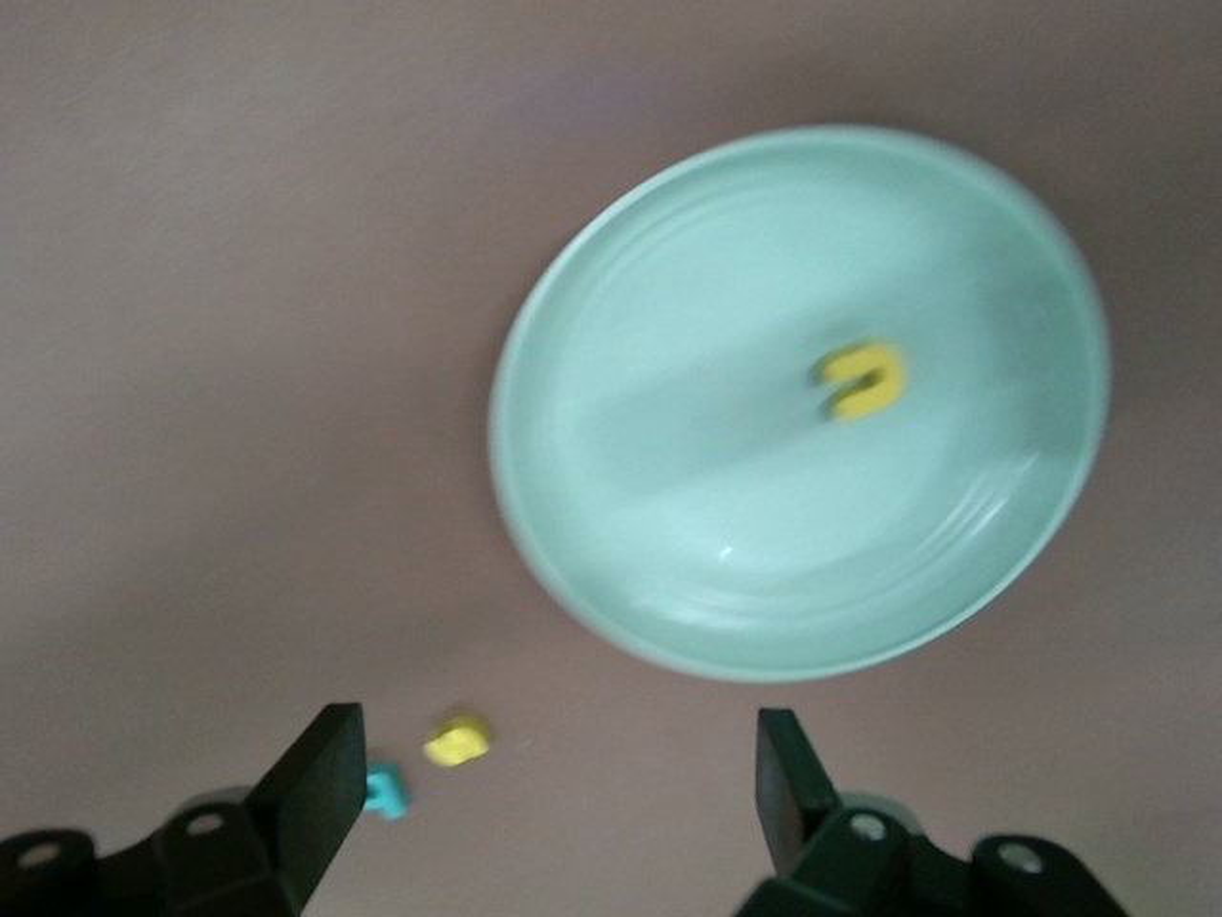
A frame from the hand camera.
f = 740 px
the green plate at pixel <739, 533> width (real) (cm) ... 19.8
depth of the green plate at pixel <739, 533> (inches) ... 11.2
